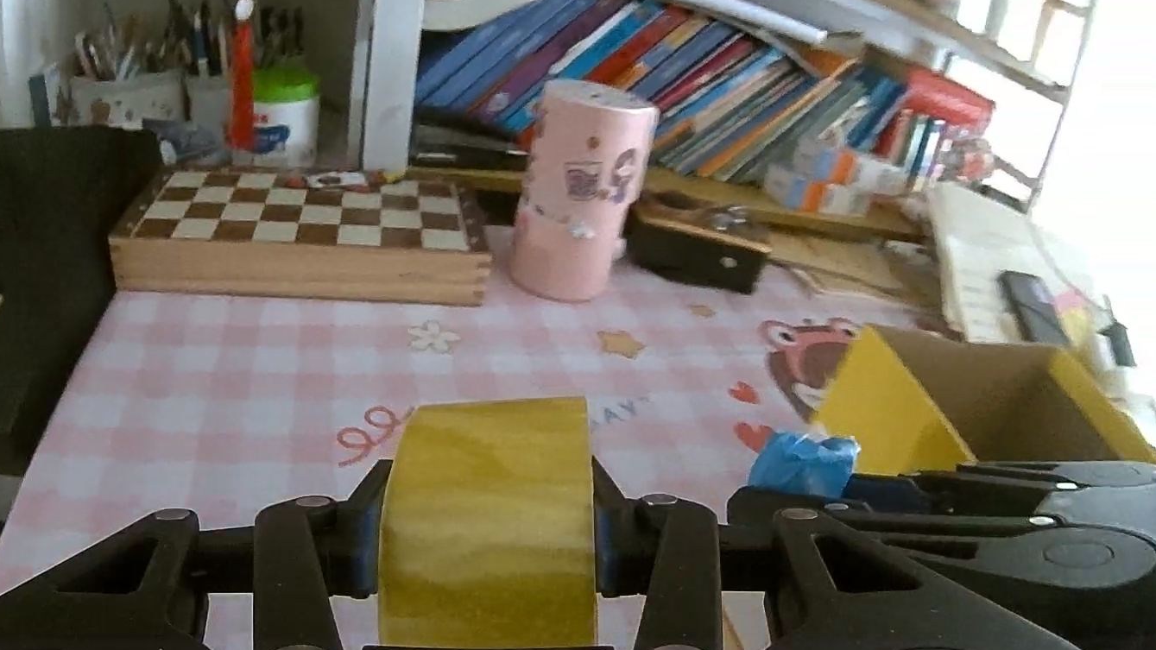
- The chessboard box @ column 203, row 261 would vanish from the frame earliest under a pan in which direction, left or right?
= right
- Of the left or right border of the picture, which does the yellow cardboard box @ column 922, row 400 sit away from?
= left
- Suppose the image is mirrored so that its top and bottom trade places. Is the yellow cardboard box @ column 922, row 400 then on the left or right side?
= right
